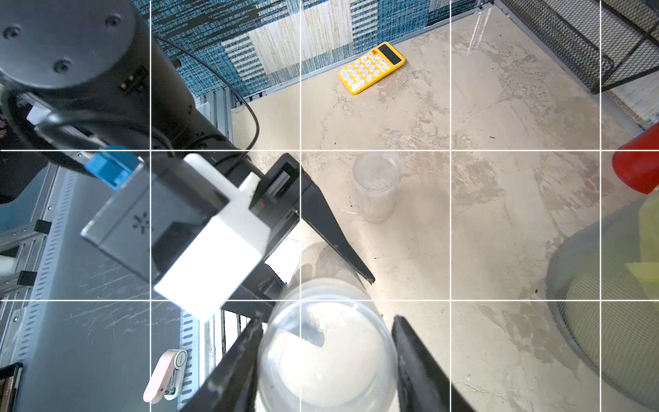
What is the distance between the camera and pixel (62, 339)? 46.3 cm
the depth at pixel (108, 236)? 6.6 cm
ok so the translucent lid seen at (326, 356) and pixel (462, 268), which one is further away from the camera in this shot pixel (462, 268)
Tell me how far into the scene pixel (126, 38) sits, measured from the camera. 9.6 cm
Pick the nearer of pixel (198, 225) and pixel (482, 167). pixel (198, 225)
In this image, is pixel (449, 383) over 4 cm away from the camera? yes
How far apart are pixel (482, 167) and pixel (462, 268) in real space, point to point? 17.8 cm
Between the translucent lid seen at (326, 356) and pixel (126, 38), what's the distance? 14.3 cm
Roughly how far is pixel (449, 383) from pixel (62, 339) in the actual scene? 71.9 cm
